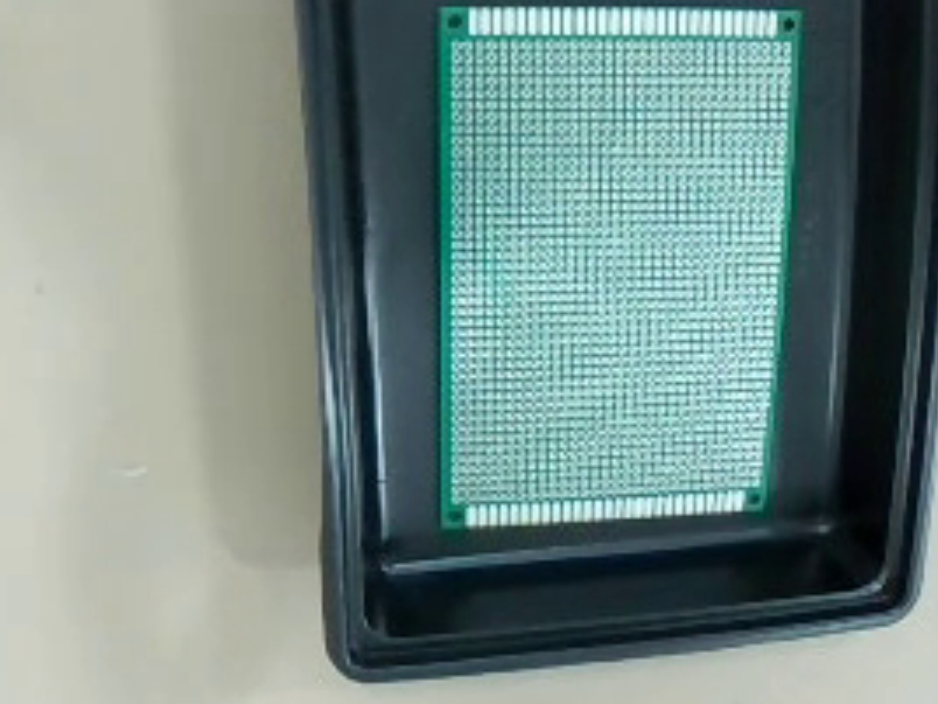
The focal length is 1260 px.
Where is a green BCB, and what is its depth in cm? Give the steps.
Location: (617, 264)
Opposite edges: (442, 267), (789, 267)
Size in pixels = 789 - 442 = 347 px
Physical size ~ 8.0 cm
Distance from the camera = focal length * physical size / size in pixels = 1260 * 8.0 / 347 = 29.0 cm
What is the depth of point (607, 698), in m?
0.315
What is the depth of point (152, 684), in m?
0.305
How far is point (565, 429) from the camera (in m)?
0.287
